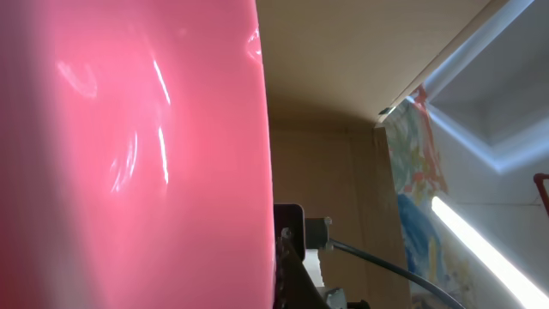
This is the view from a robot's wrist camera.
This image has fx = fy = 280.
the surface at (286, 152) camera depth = 0.875 m
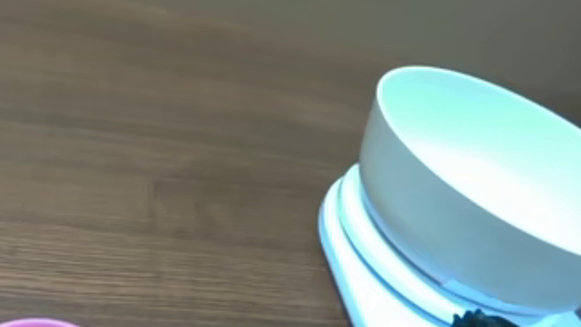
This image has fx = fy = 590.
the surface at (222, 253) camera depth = 0.339 m
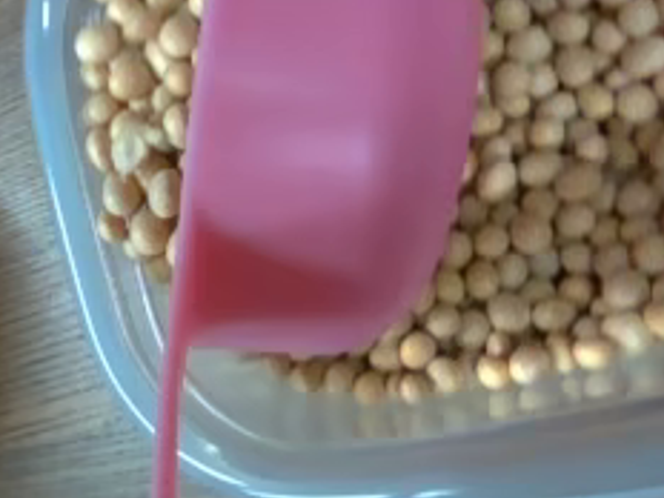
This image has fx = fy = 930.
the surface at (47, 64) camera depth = 0.154 m
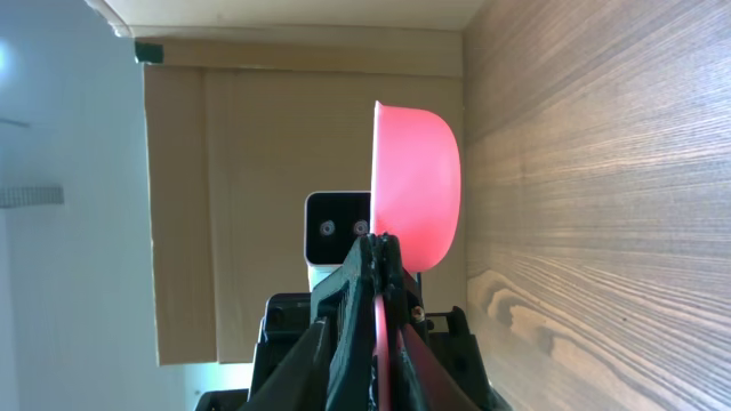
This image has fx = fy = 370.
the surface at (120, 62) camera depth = 2.218 m
